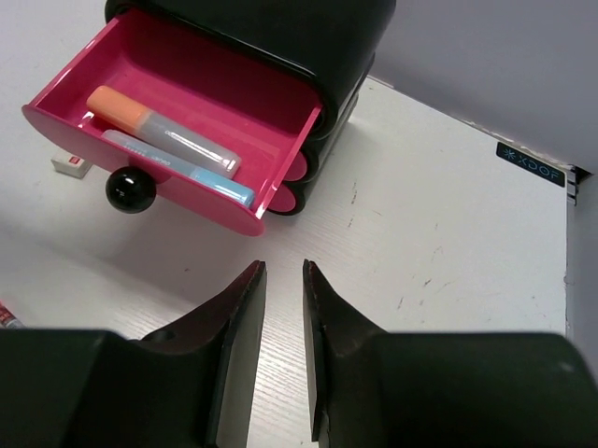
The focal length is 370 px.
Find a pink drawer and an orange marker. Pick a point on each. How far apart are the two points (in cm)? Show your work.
Pink drawer: pixel (249, 106), depth ≈ 29.0 cm
Orange marker: pixel (113, 106), depth ≈ 26.0 cm
Difference in the image plane ≈ 9.5 cm
Depth difference = 29.0 - 26.0 = 3.0 cm
Distance = sqrt(difference in the image plane^2 + depth difference^2) = sqrt(9.5^2 + 3.0^2) = 10.0 cm
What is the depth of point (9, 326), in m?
0.296
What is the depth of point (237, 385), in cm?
9.9
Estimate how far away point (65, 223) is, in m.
0.355
